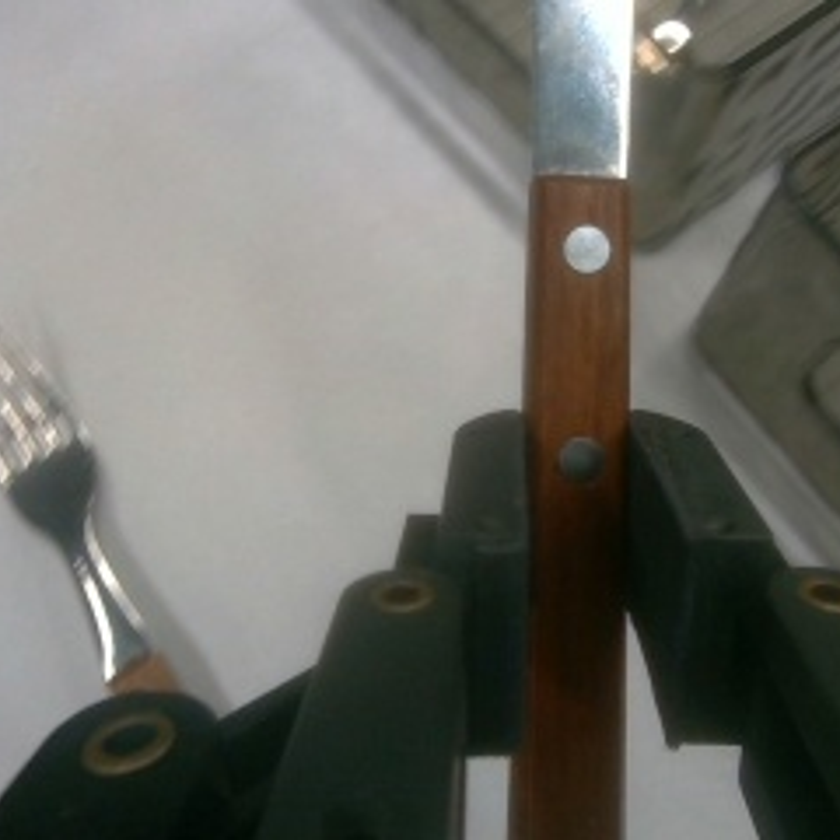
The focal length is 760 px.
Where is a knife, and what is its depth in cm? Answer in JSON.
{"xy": [575, 358], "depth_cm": 8.4}
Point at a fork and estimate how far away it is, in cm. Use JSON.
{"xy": [29, 435], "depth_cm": 21.0}
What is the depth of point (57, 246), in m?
0.229
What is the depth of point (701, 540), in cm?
6.8
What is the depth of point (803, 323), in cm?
17.3
